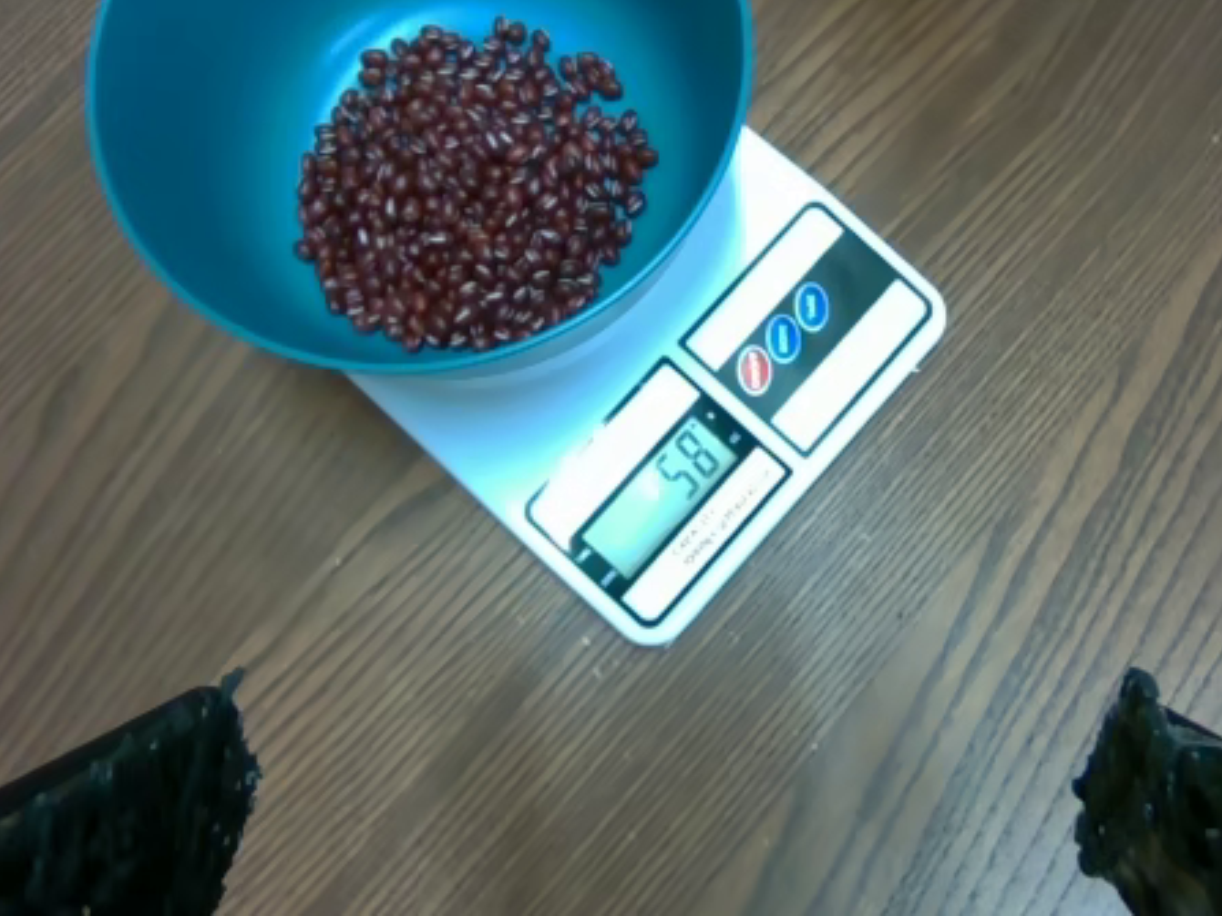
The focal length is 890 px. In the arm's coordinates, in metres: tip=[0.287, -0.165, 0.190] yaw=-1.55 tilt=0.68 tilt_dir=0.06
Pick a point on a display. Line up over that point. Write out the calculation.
Display: at (690, 463)
Where the gripper would land: (700, 666)
Offset right in the picture ≈ -0.004 m
Offset up in the picture ≈ 0.063 m
Picture right, in the arm's axes = (cos(yaw), sin(yaw)) = (cos(-1.55), sin(-1.55)) = (0.021, -1.000)
Picture up, in the arm's axes = (-sin(yaw), cos(yaw)) = (1.000, 0.021)
Move = offset right * picture right + offset up * picture up = -0.004 * (0.021, -1.000) + 0.063 * (1.000, 0.021) = (0.063, 0.005) m
New position = tip + move = (0.287, -0.165) + (0.063, 0.005) = (0.350, -0.160) m
Distance to move = sqrt(0.063^2 + 0.005^2) = 0.063 m
Lined up before moving (within 0.02 m)? 0.063 >= 0.02, so no
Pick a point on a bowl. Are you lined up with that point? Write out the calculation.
Bowl: at (239, 15)
Where the gripper would land: (700, 666)
Offset right in the picture ≈ -0.135 m
Offset up in the picture ≈ 0.186 m
Picture right, in the arm's axes = (cos(yaw), sin(yaw)) = (cos(-1.55), sin(-1.55)) = (0.021, -1.000)
Picture up, in the arm's axes = (-sin(yaw), cos(yaw)) = (1.000, 0.021)
Move = offset right * picture right + offset up * picture up = -0.135 * (0.021, -1.000) + 0.186 * (1.000, 0.021) = (0.183, 0.139) m
New position = tip + move = (0.287, -0.165) + (0.183, 0.139) = (0.470, -0.026) m
Distance to move = sqrt(0.183^2 + 0.139^2) = 0.230 m
Lined up (within 0.02 m)? 0.230 >= 0.02, so no
